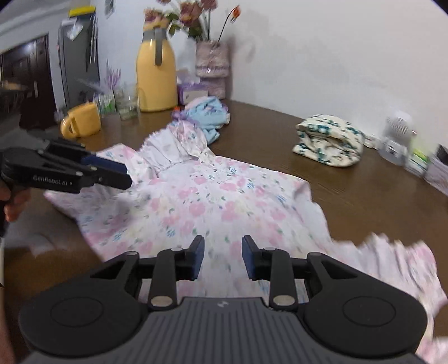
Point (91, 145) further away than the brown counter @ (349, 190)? yes
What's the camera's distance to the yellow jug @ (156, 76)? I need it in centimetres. 57.7 centimetres, roughly.
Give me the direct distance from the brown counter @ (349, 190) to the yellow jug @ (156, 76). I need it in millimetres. Around 626 millimetres.
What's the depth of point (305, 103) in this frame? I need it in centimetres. Point (305, 103) sits about 59.6 centimetres away.
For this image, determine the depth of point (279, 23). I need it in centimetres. Looks like 51.2 centimetres.
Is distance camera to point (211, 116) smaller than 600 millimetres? yes
